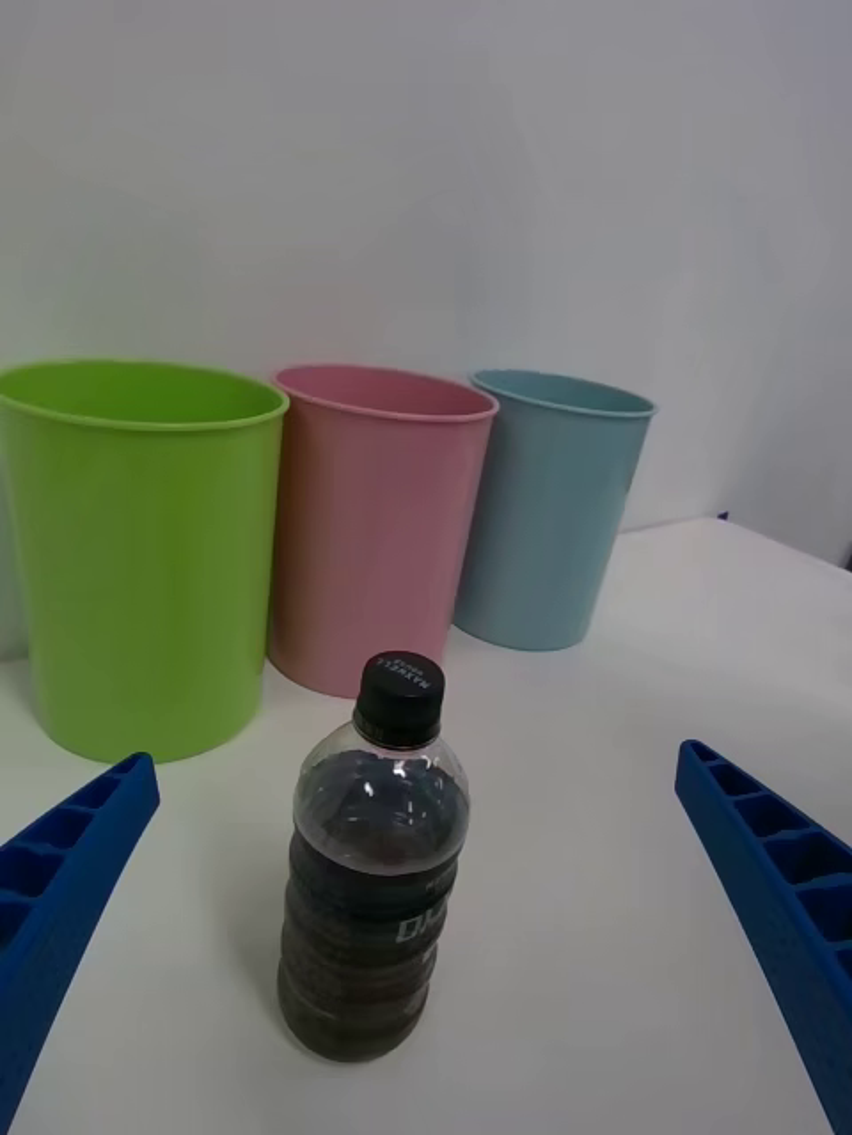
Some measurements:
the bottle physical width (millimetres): 64
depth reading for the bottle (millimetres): 243
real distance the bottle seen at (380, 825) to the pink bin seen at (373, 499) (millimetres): 252
